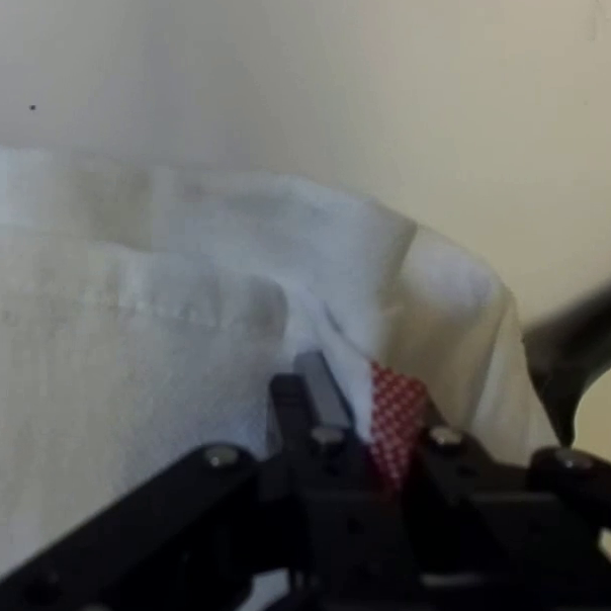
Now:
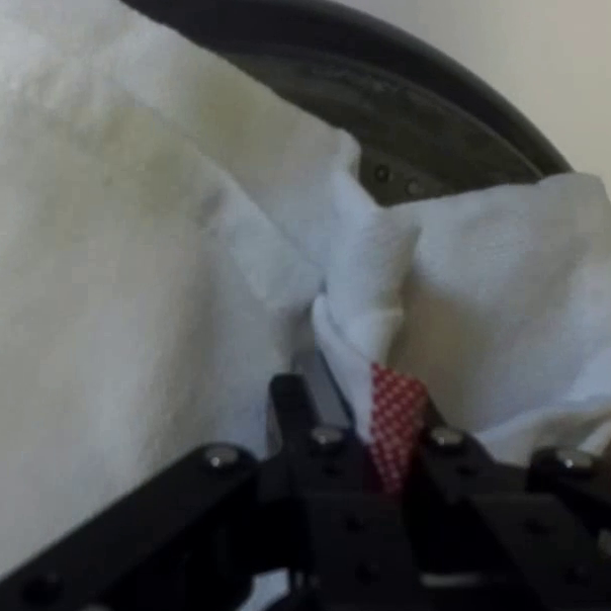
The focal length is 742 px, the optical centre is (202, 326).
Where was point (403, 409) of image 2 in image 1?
on the gripper
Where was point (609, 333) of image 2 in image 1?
hidden
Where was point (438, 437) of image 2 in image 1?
on the gripper
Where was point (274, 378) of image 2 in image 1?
moved
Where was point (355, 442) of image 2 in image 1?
on the gripper
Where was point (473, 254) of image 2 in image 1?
hidden
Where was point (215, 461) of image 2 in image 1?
on the gripper
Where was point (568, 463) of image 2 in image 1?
on the gripper
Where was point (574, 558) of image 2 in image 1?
on the gripper
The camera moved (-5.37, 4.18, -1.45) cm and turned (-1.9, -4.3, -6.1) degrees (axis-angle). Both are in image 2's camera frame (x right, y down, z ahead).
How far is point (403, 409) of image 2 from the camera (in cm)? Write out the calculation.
Match in image 1: it moves with the camera, so can't triangulate
Depth ≈ 13.8 cm
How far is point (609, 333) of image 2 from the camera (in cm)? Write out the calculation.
Match in image 1: hidden, so can't triangulate
Depth ≈ 16.9 cm
